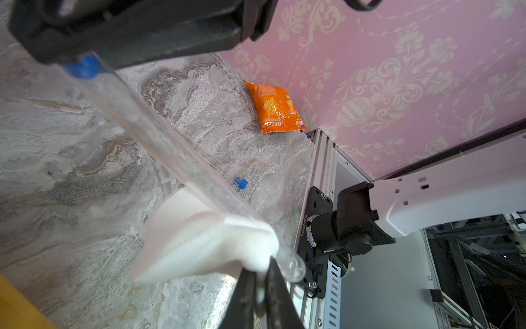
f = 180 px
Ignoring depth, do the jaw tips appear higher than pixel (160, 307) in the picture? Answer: yes
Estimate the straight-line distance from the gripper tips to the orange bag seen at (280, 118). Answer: 358 millimetres
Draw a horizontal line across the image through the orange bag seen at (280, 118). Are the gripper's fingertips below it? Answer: yes
